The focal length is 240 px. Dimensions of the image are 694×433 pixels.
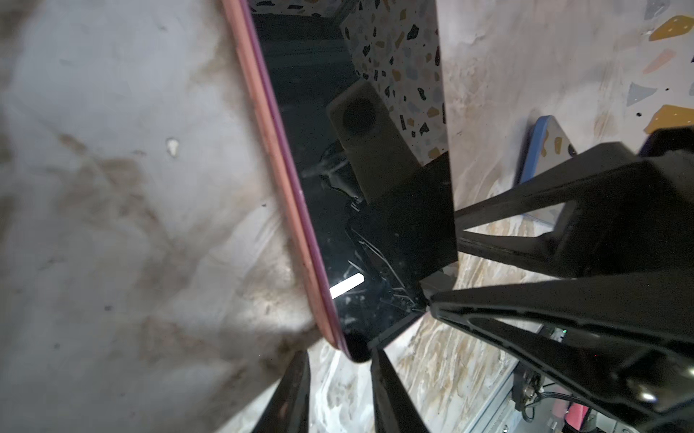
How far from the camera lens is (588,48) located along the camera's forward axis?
227mm

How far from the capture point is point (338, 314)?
9.0 cm

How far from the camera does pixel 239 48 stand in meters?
0.07

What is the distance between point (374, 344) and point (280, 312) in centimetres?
4.0

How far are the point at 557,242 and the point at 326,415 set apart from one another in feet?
0.46

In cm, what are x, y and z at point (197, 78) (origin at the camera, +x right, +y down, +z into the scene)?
(-3.8, -3.7, 6.4)

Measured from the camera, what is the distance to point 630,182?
0.10 m

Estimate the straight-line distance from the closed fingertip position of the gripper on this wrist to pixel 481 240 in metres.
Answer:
0.10

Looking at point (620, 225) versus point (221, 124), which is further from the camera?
point (620, 225)

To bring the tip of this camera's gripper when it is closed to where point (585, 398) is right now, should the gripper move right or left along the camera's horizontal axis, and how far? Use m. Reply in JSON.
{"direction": "right", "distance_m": 0.093}

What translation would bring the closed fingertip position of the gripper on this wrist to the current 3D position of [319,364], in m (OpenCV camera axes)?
(-0.009, 0.006, 0.014)

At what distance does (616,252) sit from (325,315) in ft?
0.45

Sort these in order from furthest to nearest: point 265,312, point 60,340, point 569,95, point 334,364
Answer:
point 569,95 > point 334,364 > point 265,312 > point 60,340

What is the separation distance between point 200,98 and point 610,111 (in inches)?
18.54

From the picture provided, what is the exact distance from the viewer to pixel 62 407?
6.1cm

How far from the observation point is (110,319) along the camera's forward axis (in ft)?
0.21

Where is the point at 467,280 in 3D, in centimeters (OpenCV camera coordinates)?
(8.9, 3.6, 17.4)

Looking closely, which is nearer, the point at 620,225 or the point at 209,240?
the point at 209,240

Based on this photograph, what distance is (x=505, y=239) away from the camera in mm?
136

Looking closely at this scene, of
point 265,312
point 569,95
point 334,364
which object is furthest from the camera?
point 569,95

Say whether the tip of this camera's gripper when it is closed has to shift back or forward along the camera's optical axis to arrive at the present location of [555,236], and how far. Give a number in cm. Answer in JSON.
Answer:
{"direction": "forward", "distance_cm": 3.0}

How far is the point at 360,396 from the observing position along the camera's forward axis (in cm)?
12.9

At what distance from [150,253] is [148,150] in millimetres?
25

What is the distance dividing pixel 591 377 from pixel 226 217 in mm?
143

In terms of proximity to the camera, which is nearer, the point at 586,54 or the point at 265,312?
the point at 265,312

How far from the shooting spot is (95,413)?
65mm

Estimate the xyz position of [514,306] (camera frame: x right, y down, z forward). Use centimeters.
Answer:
(6.0, 2.5, 8.4)
